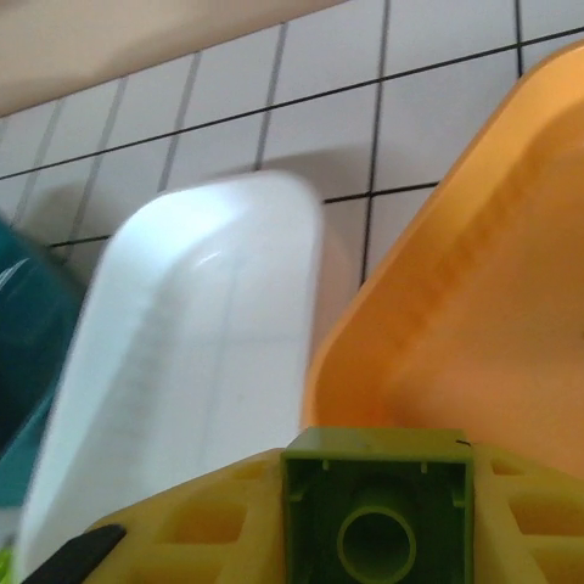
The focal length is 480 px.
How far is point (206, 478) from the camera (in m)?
0.076
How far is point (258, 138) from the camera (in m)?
0.389
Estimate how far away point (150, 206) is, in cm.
30.8
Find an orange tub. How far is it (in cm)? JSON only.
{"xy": [559, 310], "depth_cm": 24.6}
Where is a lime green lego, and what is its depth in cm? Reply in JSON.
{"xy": [378, 501], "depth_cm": 7.3}
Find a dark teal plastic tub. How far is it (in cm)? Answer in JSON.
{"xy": [29, 303], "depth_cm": 42.4}
